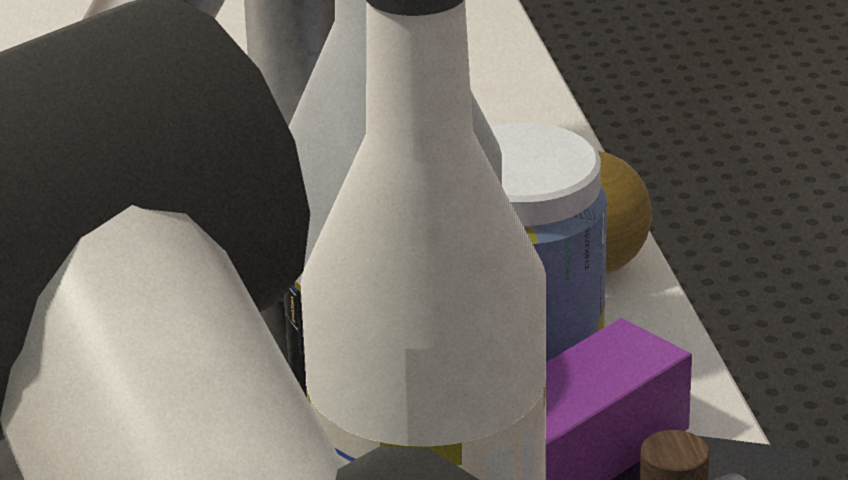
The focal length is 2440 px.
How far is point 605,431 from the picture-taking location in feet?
3.129

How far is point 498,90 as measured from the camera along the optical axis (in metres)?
1.254

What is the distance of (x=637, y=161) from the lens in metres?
3.003

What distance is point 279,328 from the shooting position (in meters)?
0.914

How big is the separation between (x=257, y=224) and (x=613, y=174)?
0.478m

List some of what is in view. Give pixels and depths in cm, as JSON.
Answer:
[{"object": "block", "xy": [612, 400], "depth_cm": 95.1}]

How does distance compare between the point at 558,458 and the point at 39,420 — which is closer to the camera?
the point at 39,420

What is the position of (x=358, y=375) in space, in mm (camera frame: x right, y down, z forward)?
(-20, 41, 734)

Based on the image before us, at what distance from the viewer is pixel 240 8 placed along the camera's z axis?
4.401 feet

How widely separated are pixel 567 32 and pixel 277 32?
7.421 ft

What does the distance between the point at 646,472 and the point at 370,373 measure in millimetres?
248

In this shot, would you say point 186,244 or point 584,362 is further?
point 584,362

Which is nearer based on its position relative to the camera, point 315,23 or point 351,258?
point 351,258

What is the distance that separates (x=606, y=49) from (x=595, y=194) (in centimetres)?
228.7

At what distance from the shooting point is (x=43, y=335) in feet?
1.865

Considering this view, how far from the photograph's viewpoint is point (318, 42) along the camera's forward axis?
3.514 ft

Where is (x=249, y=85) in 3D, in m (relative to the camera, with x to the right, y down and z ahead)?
(-0.044, -0.039, 0.612)

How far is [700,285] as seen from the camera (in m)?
2.760
